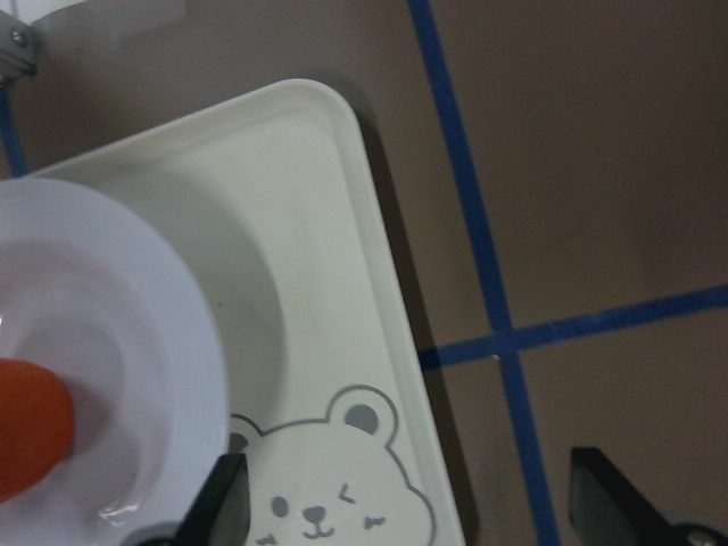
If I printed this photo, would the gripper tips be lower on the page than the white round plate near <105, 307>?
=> Yes
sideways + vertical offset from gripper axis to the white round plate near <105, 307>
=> 15.3 centimeters left / 2.5 centimeters up
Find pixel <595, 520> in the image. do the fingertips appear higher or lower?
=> Higher
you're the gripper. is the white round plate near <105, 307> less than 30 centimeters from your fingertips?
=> Yes
